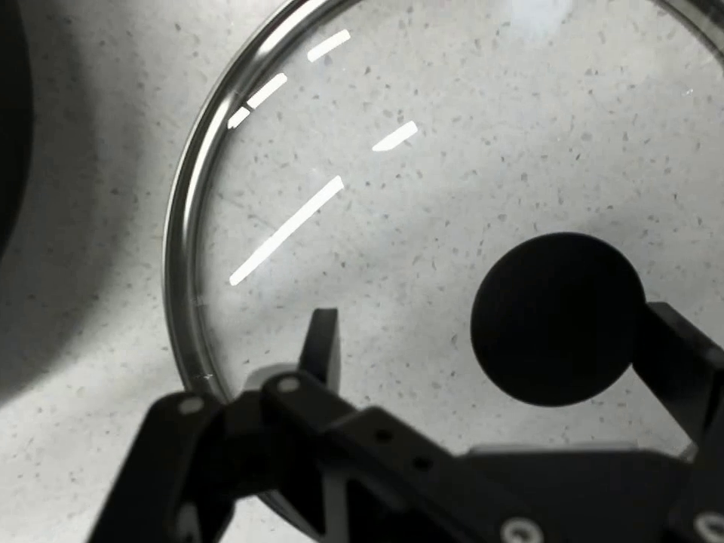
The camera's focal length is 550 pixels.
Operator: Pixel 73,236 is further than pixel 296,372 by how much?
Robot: ~10.8 cm
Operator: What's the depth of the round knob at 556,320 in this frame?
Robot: ~17.1 cm
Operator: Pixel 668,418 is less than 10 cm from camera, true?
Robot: no
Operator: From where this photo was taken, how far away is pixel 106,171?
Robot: ~22.2 cm
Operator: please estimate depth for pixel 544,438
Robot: ~25.7 cm
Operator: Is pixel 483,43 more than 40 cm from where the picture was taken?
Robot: no
